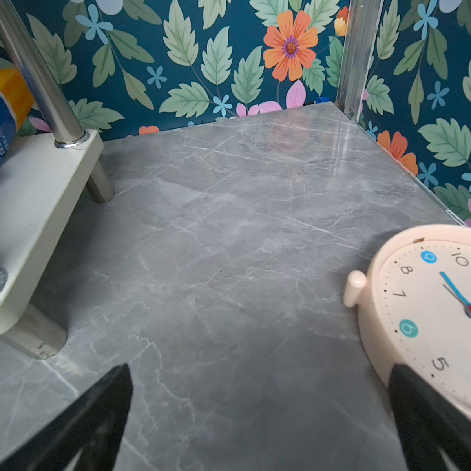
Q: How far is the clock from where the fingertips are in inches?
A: 5.6 in
